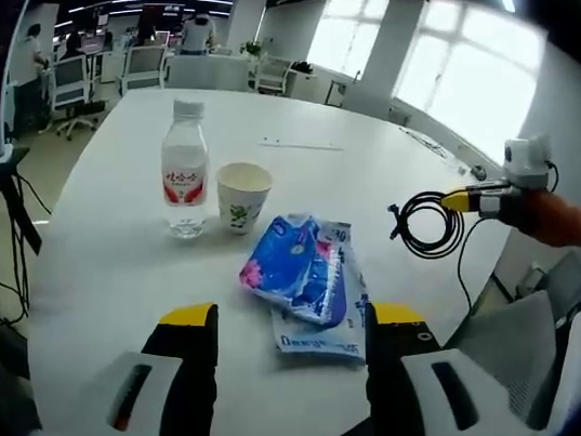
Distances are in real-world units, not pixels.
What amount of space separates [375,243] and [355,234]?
0.04m

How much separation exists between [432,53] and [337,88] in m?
1.53

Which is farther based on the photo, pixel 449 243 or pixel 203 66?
pixel 203 66

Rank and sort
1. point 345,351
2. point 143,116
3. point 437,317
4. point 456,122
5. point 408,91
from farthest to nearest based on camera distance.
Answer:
1. point 408,91
2. point 456,122
3. point 143,116
4. point 437,317
5. point 345,351

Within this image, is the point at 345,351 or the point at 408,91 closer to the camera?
the point at 345,351

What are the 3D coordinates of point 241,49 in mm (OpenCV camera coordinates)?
(-739, -2502, 2670)

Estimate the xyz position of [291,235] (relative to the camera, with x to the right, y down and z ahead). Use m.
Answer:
(0.001, 0.022, 0.293)

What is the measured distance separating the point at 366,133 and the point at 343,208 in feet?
2.31

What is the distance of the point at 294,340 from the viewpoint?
202 mm

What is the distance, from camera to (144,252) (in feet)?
0.79

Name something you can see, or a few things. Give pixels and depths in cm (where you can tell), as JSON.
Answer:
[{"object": "paper cup", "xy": [241, 194], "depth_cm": 26.1}, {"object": "water bottle", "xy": [185, 170]}, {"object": "coiled black cable", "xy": [428, 226]}, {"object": "white table", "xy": [101, 263], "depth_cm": 20.5}, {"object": "blue packets", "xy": [304, 273], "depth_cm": 24.9}]

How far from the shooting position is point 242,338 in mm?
208

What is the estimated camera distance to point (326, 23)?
325.2 cm

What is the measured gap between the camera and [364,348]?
0.22 meters

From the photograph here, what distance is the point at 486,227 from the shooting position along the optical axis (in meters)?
0.62

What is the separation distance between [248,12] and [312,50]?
2121 mm

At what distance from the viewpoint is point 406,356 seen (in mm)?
63

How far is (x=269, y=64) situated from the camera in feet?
9.11
